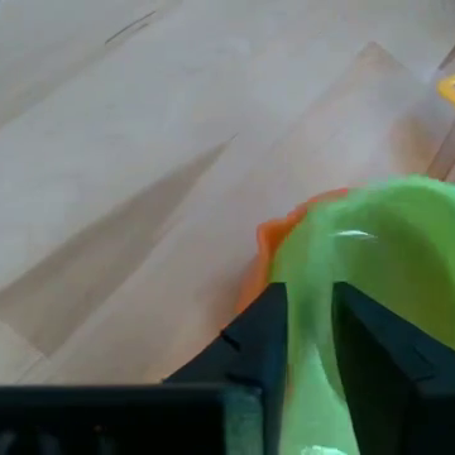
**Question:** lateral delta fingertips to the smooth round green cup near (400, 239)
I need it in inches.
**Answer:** 1.3 right

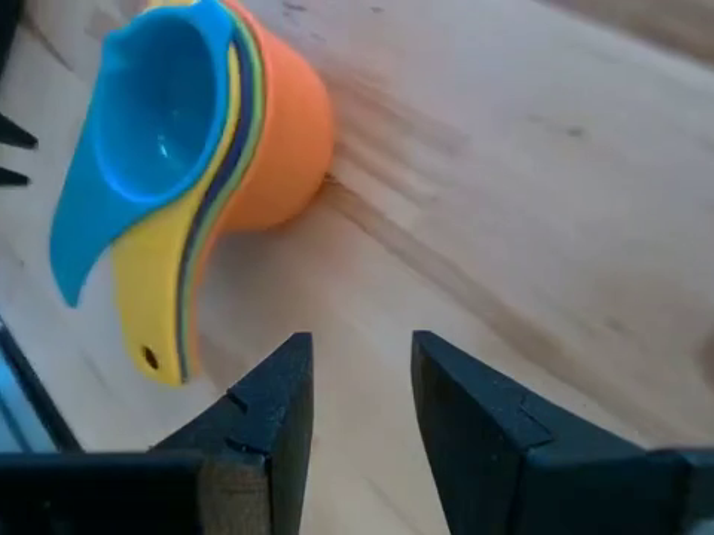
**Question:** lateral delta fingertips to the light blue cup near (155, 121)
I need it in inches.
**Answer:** 3.0 left

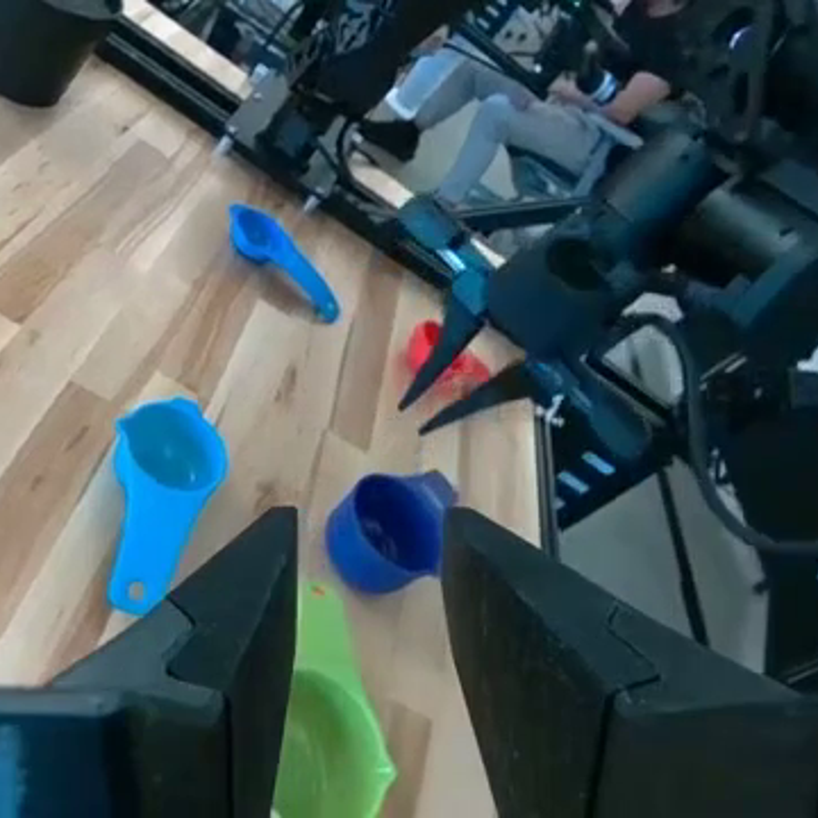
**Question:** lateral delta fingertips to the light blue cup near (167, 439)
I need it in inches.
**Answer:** 4.0 left

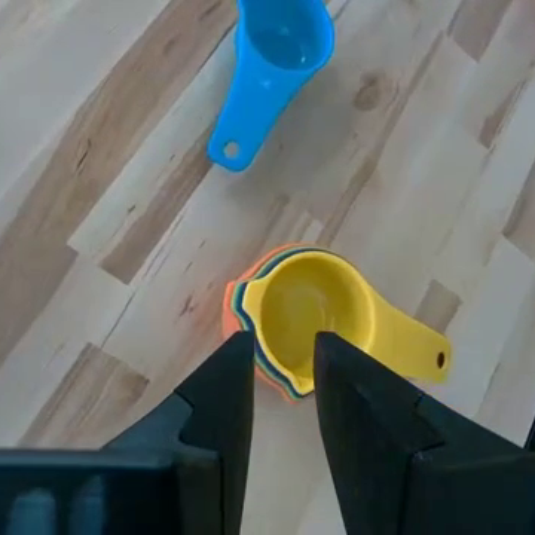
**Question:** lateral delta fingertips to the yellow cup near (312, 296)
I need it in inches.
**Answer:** 1.2 right

